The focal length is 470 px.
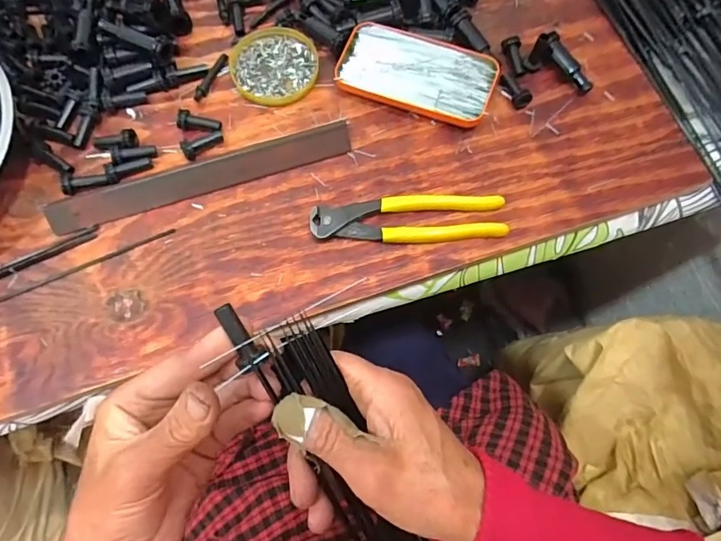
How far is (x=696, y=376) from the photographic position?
22.20 inches

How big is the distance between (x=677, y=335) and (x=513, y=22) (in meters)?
0.412

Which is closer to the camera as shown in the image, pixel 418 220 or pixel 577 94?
pixel 418 220

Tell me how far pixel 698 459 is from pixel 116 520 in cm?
68.3

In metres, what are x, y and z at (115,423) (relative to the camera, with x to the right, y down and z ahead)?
(-0.132, 0.083, 0.256)

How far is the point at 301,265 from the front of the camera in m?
0.403

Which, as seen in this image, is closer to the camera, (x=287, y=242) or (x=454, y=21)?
(x=287, y=242)

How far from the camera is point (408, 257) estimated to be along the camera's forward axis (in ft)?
1.331

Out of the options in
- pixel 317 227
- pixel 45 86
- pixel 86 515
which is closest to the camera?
pixel 86 515

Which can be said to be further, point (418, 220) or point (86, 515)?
point (418, 220)

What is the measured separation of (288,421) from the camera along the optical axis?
0.247m

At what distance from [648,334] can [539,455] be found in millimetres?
248

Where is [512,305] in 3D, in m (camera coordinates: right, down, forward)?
(0.367, 0.084, 1.148)

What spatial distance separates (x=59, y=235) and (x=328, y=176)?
239 mm

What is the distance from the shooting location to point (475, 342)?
3.802ft

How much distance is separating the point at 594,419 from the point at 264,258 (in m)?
0.509

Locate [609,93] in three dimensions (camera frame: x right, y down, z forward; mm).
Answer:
(244, -174, 464)

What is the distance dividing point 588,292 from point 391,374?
0.959 metres

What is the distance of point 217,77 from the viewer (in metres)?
0.466

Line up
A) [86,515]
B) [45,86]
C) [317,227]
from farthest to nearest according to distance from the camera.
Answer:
[45,86] → [317,227] → [86,515]

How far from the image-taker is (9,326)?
0.388 meters

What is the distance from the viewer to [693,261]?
76.7cm

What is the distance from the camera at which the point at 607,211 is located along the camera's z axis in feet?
1.405
